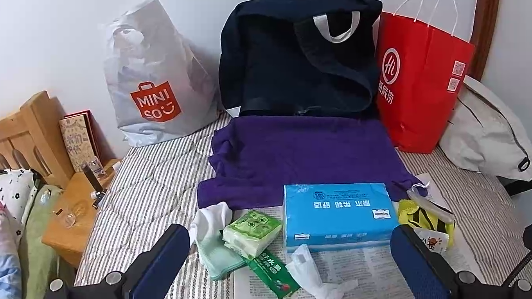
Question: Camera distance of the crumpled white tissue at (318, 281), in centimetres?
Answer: Estimated at 27.1 centimetres.

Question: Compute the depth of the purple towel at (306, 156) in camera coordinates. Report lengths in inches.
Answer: I'd say 18.6 inches.

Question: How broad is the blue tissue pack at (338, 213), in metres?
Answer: Something like 0.094 metres.

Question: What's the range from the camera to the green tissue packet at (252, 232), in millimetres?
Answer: Around 291 millimetres.

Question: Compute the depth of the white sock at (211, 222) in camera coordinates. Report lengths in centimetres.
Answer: Roughly 30.5 centimetres.

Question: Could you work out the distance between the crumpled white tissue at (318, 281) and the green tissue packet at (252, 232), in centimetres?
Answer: I'd say 10.5 centimetres.

